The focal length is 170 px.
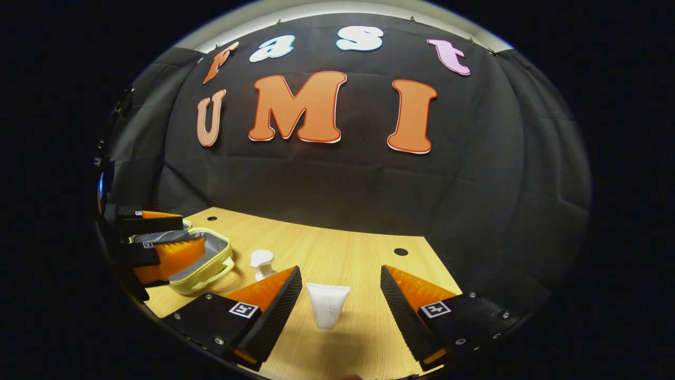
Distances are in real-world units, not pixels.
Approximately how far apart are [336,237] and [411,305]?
0.540 metres

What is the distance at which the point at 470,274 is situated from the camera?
557 mm

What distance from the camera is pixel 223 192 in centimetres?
65.3

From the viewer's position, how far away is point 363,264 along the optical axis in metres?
0.455

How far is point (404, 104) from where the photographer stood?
0.442 metres

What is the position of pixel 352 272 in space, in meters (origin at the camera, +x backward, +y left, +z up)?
(-0.419, -0.035, -0.239)

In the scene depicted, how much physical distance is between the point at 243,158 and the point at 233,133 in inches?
5.21

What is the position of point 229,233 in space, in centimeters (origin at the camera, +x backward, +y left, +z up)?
(-52.2, 41.5, -16.1)

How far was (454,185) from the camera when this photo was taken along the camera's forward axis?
516mm

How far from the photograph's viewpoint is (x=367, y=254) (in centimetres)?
50.9

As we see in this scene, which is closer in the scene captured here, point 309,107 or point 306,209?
point 309,107

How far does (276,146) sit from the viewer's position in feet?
1.784

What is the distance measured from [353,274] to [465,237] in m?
0.533

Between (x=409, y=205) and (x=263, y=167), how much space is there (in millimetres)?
557

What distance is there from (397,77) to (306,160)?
459 millimetres

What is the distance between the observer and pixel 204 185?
0.643 metres

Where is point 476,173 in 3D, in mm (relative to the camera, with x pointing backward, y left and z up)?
(-476, -512, 94)

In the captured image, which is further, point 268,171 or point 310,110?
point 268,171

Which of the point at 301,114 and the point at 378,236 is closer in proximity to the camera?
the point at 301,114

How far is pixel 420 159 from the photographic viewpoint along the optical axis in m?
0.504

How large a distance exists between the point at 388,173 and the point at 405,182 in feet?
0.225
